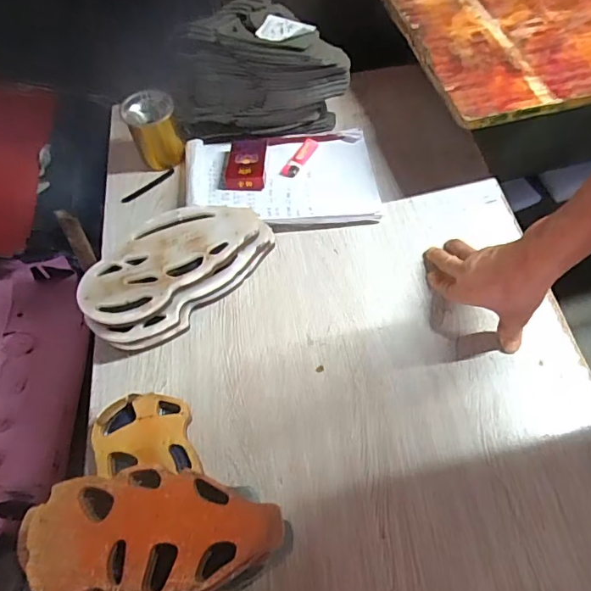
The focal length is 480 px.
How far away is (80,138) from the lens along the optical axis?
1.48 m

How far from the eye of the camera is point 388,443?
20.63 inches

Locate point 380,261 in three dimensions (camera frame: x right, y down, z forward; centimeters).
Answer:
(11.6, -4.6, 65.2)

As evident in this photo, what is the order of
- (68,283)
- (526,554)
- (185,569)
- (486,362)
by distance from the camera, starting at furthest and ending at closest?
(68,283)
(486,362)
(526,554)
(185,569)

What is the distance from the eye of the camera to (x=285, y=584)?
0.46 meters

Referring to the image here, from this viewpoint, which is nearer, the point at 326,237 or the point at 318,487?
the point at 318,487

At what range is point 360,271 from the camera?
64.3cm

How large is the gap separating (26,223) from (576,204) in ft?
5.01

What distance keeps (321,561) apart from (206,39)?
2.191ft

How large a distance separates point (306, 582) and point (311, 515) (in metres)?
0.06

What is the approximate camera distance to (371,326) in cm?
59.6

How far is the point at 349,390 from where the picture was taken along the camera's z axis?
55.5cm

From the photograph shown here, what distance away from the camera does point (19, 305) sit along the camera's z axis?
1280 millimetres

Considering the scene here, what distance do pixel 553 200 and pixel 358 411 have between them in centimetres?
143.3

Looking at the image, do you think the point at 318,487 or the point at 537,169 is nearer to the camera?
the point at 318,487

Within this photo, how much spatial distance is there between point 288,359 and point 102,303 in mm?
227

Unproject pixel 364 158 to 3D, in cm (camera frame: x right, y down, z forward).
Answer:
(10.6, -21.1, 73.8)

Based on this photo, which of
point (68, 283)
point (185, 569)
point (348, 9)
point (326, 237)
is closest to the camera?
point (185, 569)

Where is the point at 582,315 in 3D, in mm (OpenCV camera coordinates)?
(875, 62, 1463)

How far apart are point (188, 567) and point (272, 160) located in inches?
22.66

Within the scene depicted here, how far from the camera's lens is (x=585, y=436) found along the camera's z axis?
518mm

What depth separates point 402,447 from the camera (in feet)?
1.71

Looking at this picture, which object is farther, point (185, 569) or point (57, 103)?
point (57, 103)
